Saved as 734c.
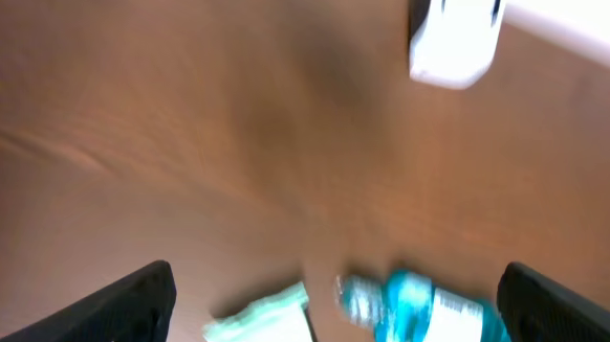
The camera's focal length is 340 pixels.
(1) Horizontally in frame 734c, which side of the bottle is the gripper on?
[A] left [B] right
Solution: A
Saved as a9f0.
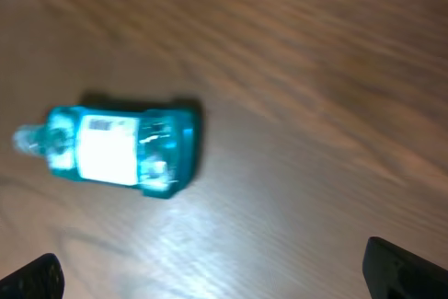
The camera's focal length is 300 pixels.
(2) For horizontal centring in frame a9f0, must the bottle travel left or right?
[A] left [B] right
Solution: B
